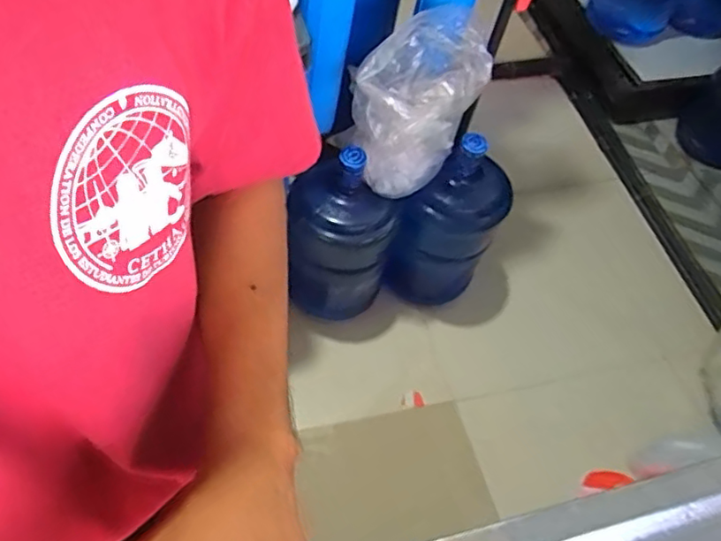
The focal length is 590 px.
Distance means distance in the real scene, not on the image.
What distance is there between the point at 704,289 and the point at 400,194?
935 mm

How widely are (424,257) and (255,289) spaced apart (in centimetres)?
106.9

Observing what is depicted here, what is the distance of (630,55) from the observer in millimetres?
1890

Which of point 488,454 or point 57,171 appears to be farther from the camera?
point 488,454

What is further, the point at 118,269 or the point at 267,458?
the point at 267,458

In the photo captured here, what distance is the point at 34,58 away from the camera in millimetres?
167

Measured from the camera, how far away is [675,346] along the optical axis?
1.588 metres

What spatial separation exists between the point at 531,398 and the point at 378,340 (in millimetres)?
393

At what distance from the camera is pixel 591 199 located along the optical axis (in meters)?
1.795

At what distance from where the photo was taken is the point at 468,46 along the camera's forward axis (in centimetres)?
110.5

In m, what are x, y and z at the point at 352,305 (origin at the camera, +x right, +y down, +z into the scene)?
(-0.023, 0.079, 1.343)

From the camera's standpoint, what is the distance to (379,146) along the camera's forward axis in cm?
115.6

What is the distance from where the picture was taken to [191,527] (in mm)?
248

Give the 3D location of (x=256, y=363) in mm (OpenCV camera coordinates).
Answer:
(-59, 53, 328)

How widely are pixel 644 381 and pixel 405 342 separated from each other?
58.3 centimetres

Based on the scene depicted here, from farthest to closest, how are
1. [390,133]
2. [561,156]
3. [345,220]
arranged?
1. [561,156]
2. [345,220]
3. [390,133]

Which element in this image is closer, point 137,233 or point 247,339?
point 137,233

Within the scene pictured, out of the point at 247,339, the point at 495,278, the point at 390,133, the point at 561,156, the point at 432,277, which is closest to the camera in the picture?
the point at 247,339

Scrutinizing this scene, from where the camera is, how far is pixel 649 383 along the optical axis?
1.528 meters

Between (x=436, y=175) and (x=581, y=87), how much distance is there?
1098 millimetres

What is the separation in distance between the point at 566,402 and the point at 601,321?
10.58 inches

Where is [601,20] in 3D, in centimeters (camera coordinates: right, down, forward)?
(73.5, -77.2, 193.8)

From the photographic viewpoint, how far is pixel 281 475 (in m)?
0.294
